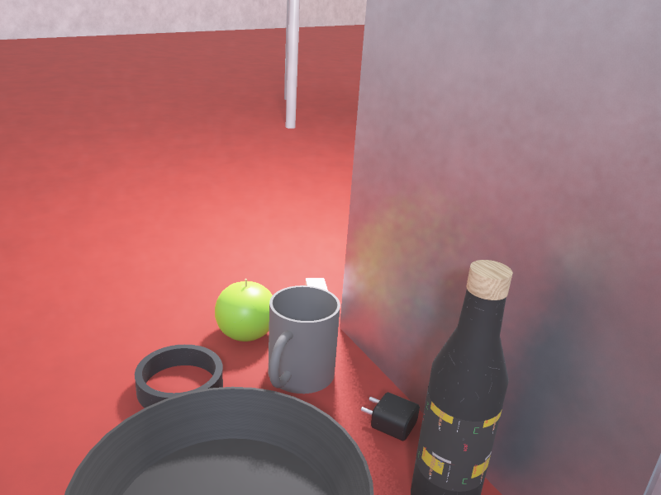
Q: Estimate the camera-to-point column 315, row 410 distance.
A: Estimated at 54.6 centimeters.
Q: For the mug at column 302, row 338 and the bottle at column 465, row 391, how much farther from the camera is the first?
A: By about 16.7 centimeters.
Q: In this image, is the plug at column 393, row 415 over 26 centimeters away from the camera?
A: Yes.
